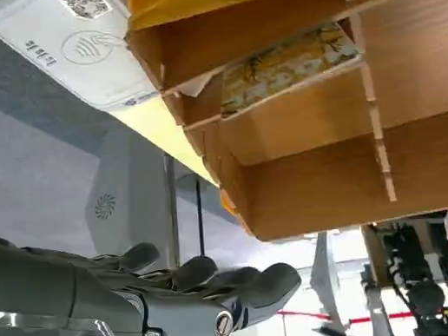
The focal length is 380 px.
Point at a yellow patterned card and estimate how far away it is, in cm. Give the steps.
Location: (287, 58)
Edges: (222, 93), (347, 36)
Apparent span = sqrt((347 - 222)^2 + (93 - 36)^2) = 137 px
Physical span: about 5.4 cm
Depth = focal length * physical span / apparent span = 380 * 5.4 / 137 = 15.0 cm
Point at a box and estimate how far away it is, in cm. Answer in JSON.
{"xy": [78, 49], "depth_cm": 24.0}
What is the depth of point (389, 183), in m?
0.22
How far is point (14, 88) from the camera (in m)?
1.44
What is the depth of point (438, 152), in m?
0.24
